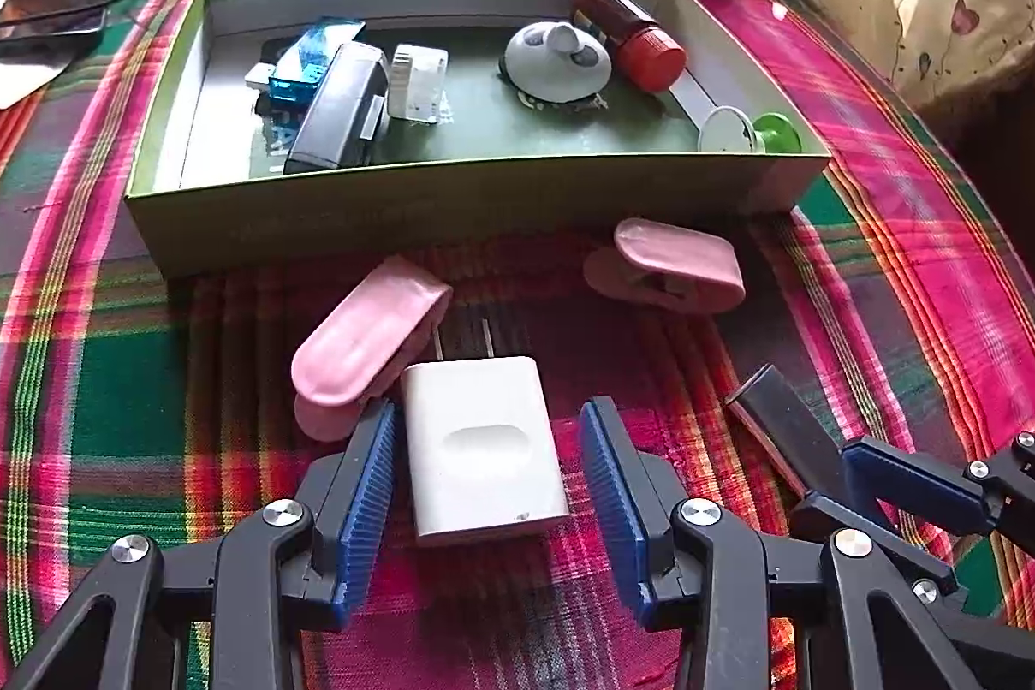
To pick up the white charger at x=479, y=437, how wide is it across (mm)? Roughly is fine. ~31 millimeters.
